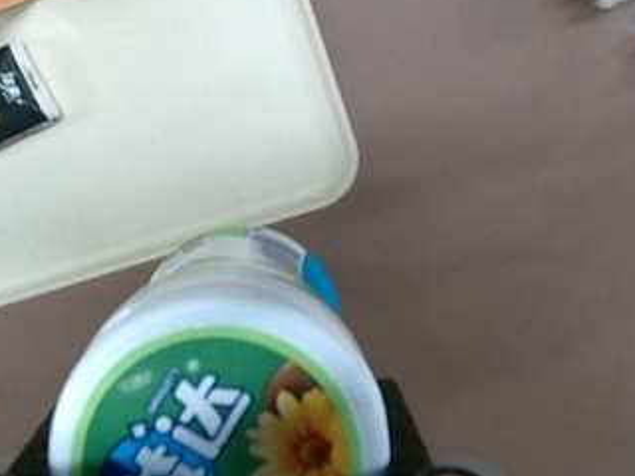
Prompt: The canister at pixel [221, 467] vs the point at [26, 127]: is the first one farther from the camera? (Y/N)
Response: N

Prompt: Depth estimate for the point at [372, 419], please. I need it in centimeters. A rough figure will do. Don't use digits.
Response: Thirteen centimetres

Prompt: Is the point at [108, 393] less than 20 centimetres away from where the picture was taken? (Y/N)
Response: Y

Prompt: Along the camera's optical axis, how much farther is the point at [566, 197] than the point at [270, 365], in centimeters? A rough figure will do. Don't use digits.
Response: Thirty-eight centimetres

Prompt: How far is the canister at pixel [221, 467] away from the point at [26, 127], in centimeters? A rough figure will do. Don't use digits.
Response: Thirty-nine centimetres

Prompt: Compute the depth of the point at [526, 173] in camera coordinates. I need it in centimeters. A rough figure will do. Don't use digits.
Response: Fifty centimetres

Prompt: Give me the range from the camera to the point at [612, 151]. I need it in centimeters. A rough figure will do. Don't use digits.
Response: Forty-nine centimetres

